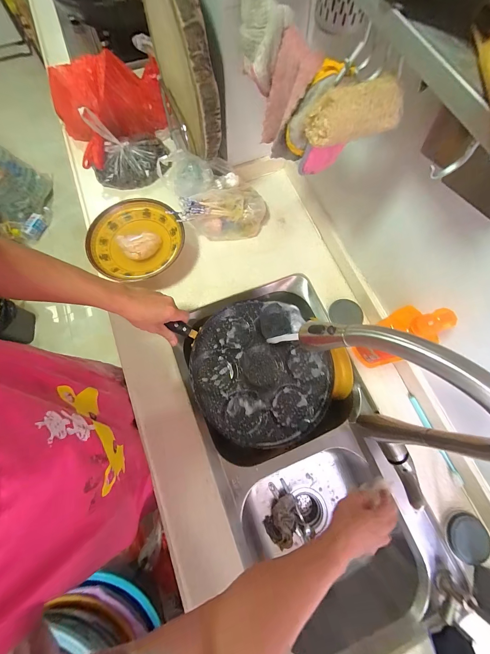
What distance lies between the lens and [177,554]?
1.619ft

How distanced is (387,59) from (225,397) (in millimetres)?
537

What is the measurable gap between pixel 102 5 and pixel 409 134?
0.997 m

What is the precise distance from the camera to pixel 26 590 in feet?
0.614

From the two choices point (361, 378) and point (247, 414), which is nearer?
point (247, 414)

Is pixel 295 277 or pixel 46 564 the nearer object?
pixel 46 564

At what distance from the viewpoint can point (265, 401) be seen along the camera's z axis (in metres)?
0.538

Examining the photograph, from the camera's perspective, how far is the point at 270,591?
325 mm

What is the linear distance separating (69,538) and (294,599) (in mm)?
281

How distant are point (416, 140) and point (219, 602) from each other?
0.699 metres

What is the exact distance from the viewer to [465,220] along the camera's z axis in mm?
470

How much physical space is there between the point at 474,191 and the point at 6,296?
0.649 meters

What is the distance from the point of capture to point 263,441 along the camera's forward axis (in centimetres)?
51.5

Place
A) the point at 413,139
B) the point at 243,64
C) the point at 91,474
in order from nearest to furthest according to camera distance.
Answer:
the point at 91,474, the point at 413,139, the point at 243,64

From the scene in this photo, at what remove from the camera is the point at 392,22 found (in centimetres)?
23.7

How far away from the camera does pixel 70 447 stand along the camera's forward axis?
259 mm

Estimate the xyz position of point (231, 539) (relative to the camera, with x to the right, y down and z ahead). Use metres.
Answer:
(-0.026, 0.404, 0.498)

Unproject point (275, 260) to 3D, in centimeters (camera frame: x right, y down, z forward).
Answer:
(8.4, -18.5, 70.5)

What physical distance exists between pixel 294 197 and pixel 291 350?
47.3cm

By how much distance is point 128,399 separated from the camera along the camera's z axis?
581 millimetres

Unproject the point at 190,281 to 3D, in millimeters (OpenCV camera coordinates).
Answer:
(-144, -120, 669)

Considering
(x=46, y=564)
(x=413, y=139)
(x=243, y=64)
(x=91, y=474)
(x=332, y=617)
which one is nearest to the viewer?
(x=46, y=564)

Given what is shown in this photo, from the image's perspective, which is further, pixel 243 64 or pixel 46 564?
pixel 243 64
